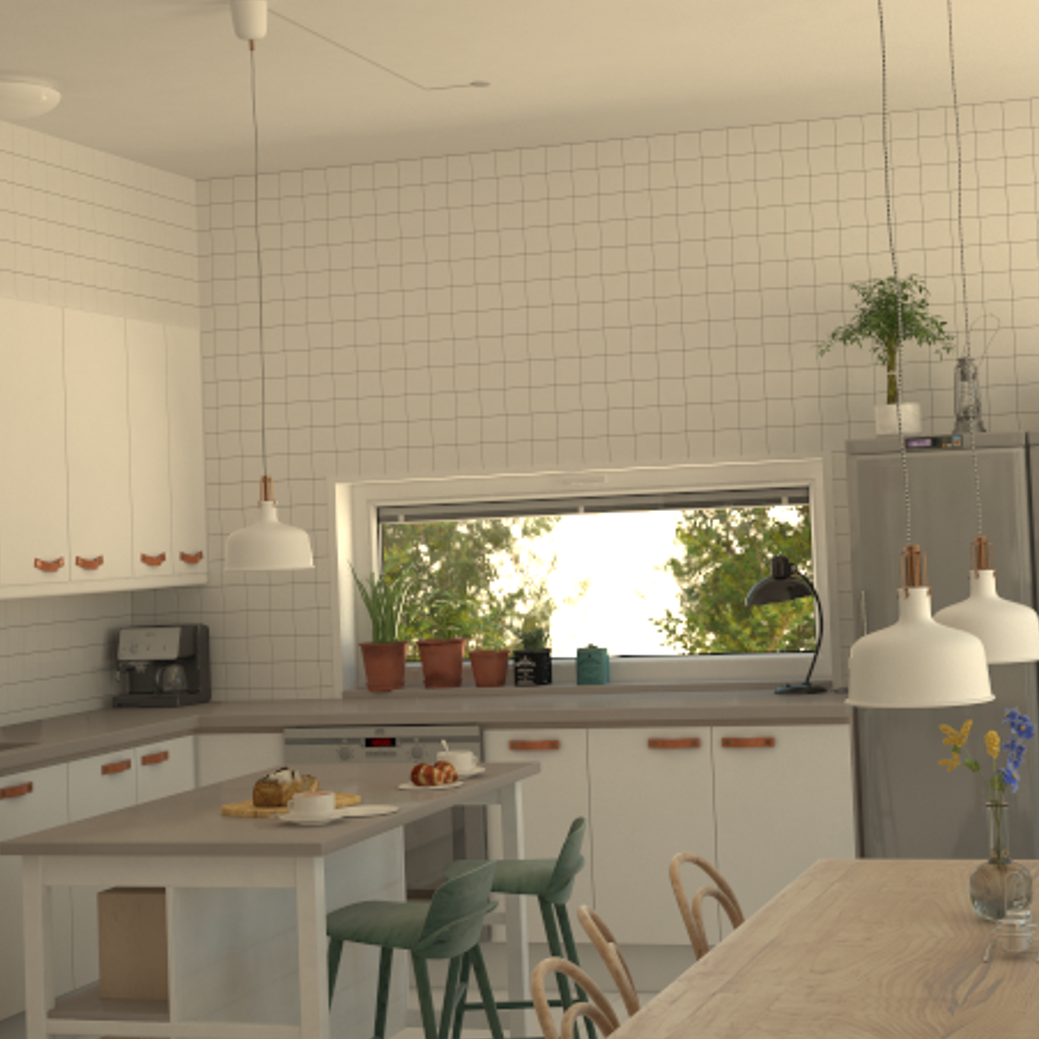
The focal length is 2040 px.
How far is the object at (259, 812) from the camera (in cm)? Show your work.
Opposite edges: (221, 811), (360, 804)
Actual span ≈ 33.8 cm
Span in the image = √((360 - 221)² + (811 - 804)²) = 139 px
Distance = focal length × actual span / span in the image = 2040 × 33.8 / 139 = 496.1 cm
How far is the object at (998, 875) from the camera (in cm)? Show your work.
Opposite edges: (1006, 709), (1015, 924)
Actual span ≈ 39.8 cm
Span in the image = √((1015 - 1006)² + (924 - 709)²) = 215 px
Distance = focal length × actual span / span in the image = 2040 × 39.8 / 215 = 377.6 cm
